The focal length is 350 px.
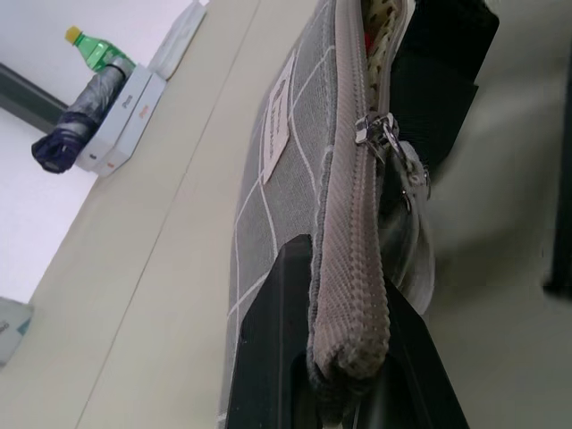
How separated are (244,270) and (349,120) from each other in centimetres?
7.7

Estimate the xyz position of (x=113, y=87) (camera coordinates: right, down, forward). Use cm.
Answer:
(-27.9, -21.0, 56.5)

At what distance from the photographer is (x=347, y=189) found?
7.1 cm

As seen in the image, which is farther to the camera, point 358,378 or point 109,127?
point 109,127

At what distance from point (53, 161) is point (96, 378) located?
358mm

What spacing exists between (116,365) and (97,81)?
0.487 m

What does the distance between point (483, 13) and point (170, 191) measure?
11.47 inches

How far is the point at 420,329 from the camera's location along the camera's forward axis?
0.066 m

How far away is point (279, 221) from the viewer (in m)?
0.121

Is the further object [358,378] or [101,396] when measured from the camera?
[101,396]

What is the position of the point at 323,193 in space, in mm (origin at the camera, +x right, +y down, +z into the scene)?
(8, -5, 72)

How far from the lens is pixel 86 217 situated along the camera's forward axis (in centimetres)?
53.2

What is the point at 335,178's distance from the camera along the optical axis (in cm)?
7.3

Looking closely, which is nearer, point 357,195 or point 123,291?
point 357,195

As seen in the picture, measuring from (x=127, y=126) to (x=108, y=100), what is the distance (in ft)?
0.188

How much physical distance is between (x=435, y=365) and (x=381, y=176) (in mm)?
40

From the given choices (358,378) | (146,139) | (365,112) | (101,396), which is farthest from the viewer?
(146,139)

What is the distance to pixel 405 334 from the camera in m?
0.064

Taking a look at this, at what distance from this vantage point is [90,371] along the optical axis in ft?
0.895

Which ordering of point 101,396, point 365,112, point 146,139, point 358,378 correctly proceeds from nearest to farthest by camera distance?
1. point 358,378
2. point 365,112
3. point 101,396
4. point 146,139

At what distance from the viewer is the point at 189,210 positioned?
29.3 cm

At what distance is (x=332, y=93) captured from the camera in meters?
0.094

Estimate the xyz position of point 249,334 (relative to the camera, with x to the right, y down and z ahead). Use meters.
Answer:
(-0.007, 0.022, 0.065)
